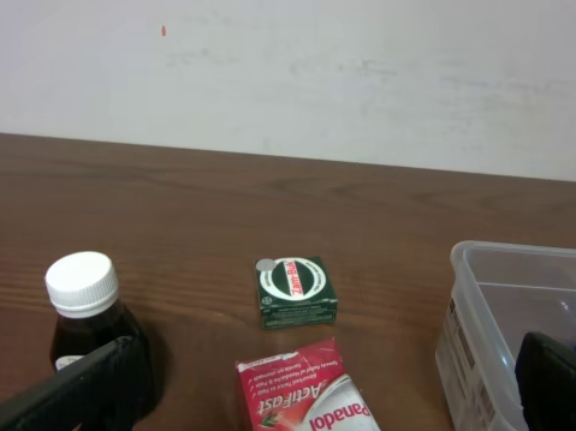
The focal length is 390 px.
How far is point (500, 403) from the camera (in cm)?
18.3
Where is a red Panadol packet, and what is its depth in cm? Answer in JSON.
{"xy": [302, 395], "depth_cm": 23.2}
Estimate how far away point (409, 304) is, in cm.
36.1
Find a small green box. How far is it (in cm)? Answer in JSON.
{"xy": [297, 294], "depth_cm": 31.9}
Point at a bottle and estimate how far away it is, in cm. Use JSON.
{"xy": [96, 319], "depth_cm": 19.7}
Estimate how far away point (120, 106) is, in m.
0.57
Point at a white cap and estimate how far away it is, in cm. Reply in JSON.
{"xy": [81, 277], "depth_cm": 19.1}
